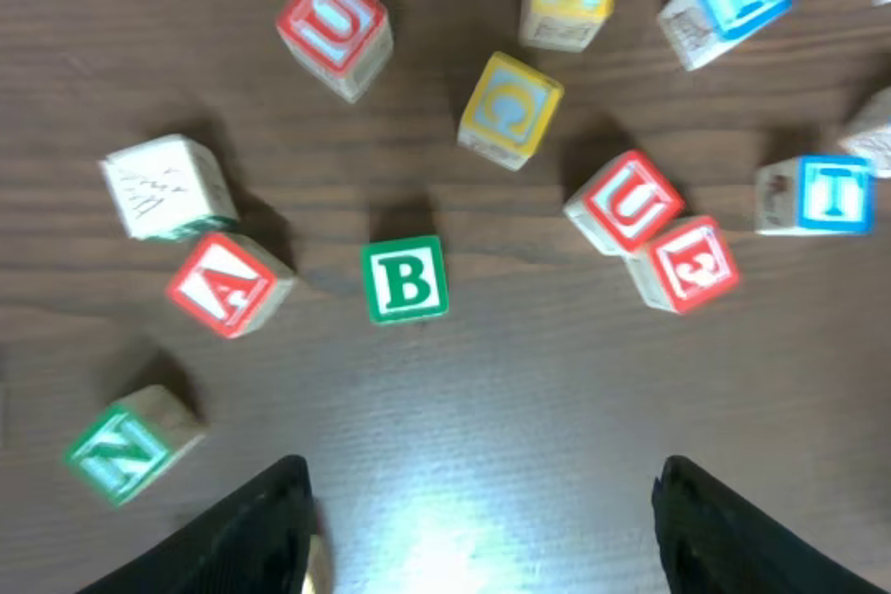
To pass between the green-faced block at pixel (403, 264) and the red-lettered cube at pixel (627, 203) without going around either, which side of the red-lettered cube at pixel (627, 203) should the fingers skim past, right or left?
left

Should I tell a person facing the camera to turn to their right from the red-lettered cube at pixel (627, 203) to find the green-faced block at pixel (403, 264)?
yes

If this picture were rotated 90 degrees counterclockwise, which of the yellow-faced cube at pixel (517, 96) or the green-faced block at pixel (403, 264) would be further left?
the yellow-faced cube

Treating the image as a 2D array with row 0 at the bottom, is the red-lettered cube at pixel (627, 203) in a higher-numbered row than the yellow-faced cube at pixel (517, 96)?
no

